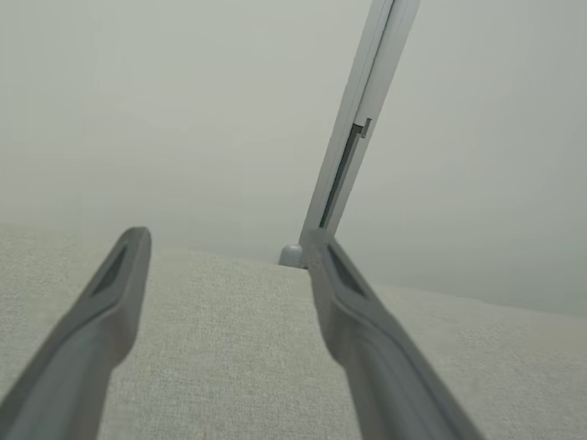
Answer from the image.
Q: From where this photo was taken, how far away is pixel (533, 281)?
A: 90.1cm
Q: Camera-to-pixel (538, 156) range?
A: 78.1cm
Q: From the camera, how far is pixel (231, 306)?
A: 39.3cm
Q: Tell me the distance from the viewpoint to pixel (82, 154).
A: 71.8cm
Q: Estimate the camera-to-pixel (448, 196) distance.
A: 80.6cm
